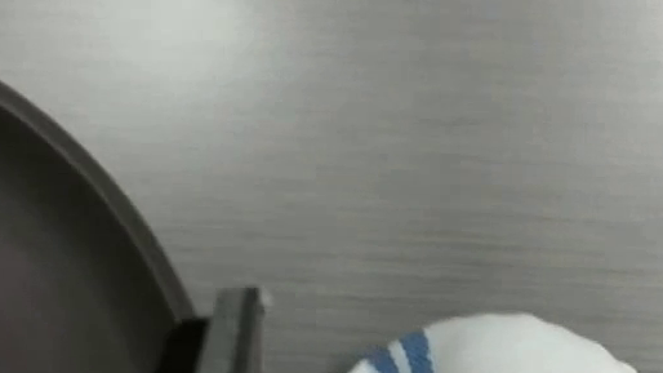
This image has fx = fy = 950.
The distance from the camera to the spot at pixel column 609, row 35 is 35.2 centimeters.
The image puts the spot at pixel column 25, row 343 at a depth of 34.4 centimeters.
Relative to the camera, the spot at pixel column 105, row 110 sits at a depth of 35.6 centimeters.
The spot at pixel column 196, row 165 sits 35.2 centimeters from the camera.
